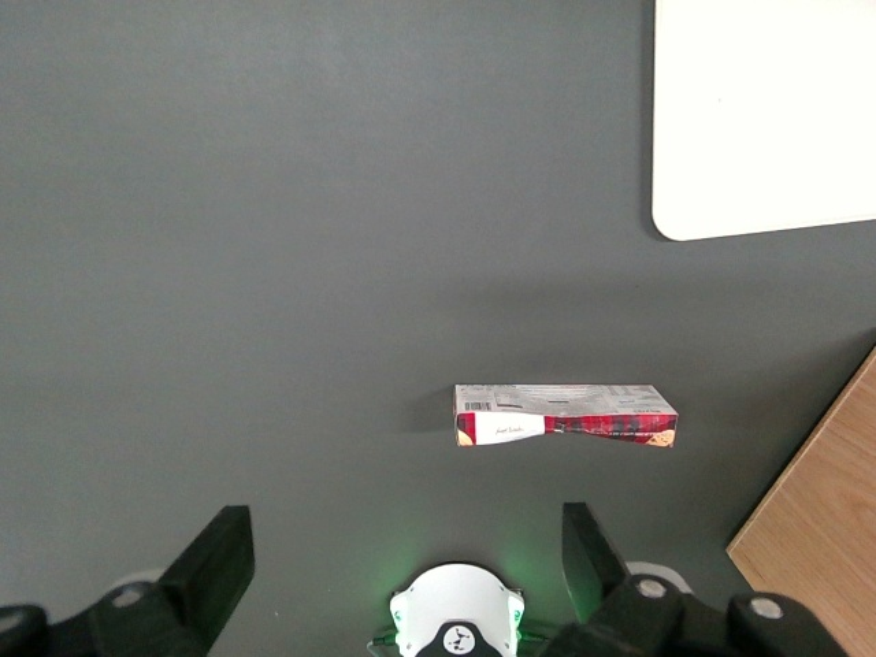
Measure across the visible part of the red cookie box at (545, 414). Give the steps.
Physical size ≈ 23.9 cm
Edge pixels: (453, 414), (676, 416)
Size in the image = √((676 − 453)² + (416 − 414)²) = 223 px
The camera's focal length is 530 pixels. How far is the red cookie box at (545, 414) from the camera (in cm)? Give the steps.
Depth = focal length × physical size / size in the image = 530 × 23.9 / 223 = 56.8 cm
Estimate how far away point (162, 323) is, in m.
0.61
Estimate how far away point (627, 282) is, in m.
0.59
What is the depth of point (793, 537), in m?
0.59
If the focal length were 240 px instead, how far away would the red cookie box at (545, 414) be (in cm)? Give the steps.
Depth = focal length × physical size / size in the image = 240 × 23.9 / 223 = 25.7 cm
